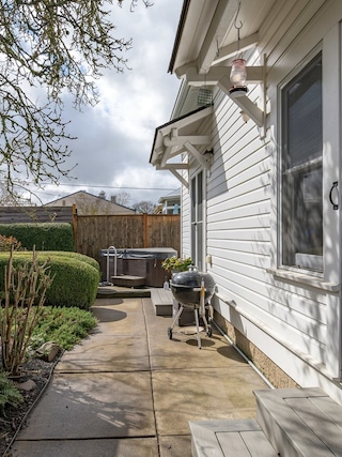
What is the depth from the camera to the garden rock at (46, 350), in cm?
399.8
